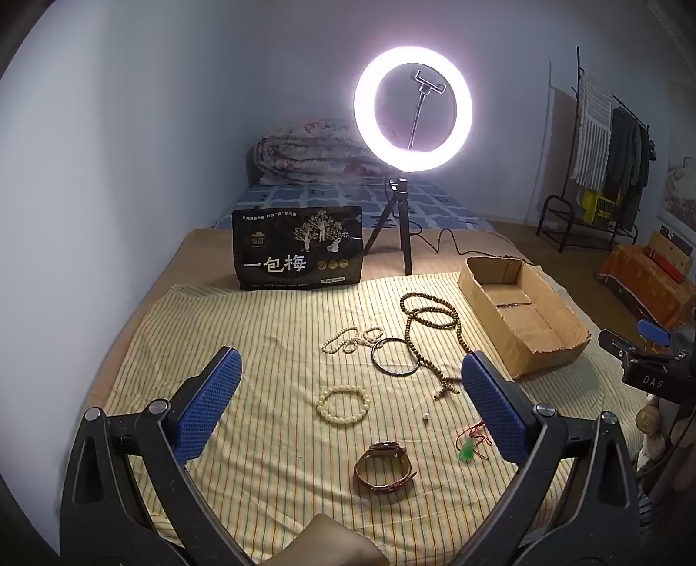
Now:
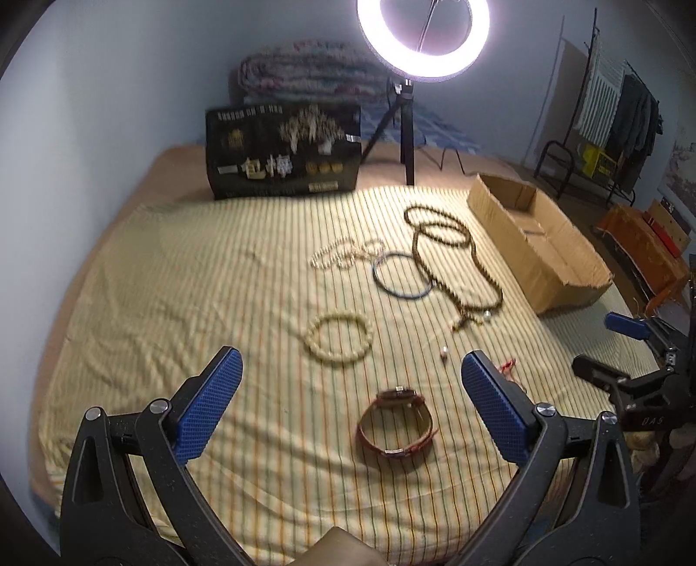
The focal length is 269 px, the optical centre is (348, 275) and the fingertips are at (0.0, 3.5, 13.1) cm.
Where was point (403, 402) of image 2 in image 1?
[390, 453]
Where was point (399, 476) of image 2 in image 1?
[386, 506]
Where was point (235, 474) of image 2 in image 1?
[260, 500]
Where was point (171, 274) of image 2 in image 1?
[208, 351]
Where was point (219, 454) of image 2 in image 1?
[248, 486]
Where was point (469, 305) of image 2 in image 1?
[450, 377]
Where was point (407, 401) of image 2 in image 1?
[393, 452]
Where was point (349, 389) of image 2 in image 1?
[349, 443]
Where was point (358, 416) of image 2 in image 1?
[355, 462]
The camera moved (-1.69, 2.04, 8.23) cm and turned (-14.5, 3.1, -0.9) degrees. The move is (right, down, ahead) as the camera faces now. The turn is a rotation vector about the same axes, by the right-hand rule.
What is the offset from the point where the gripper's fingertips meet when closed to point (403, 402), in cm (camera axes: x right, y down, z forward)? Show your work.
In image 1: (390, 453)
Lens distortion: too large to triangulate
Depth ≈ 19.6 cm
Right of the camera ≈ 4.4 cm
Down from the camera ≈ 10.3 cm
Offset = (right, down, depth) − fingertips = (4.4, 10.3, 19.6) − (0.0, 3.5, 13.1) = (4.4, 6.8, 6.5) cm
Between the fingers? no
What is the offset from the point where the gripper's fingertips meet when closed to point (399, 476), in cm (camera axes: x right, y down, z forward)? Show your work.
In image 1: (386, 506)
Lens distortion: too large to triangulate
Depth ≈ 15.9 cm
Right of the camera ≈ 3.9 cm
Down from the camera ≈ 15.2 cm
Offset = (right, down, depth) − fingertips = (3.9, 15.2, 15.9) − (0.0, 3.5, 13.1) = (3.9, 11.7, 2.8) cm
Between the fingers? no
